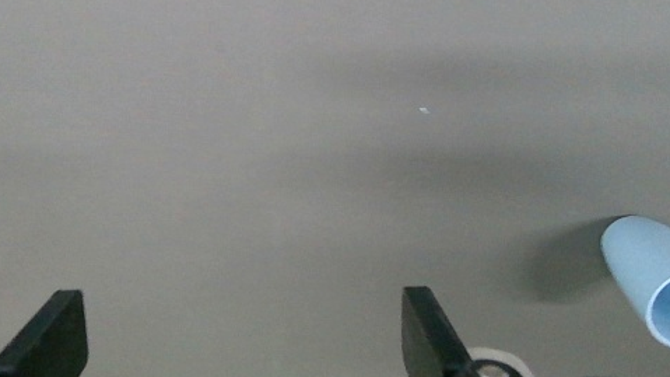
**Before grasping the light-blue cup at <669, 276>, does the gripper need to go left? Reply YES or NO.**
NO.

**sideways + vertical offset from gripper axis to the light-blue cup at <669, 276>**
Move 12.7 inches to the right and 3.5 inches down.

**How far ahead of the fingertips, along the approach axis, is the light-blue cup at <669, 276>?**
10.3 inches from the fingertips.

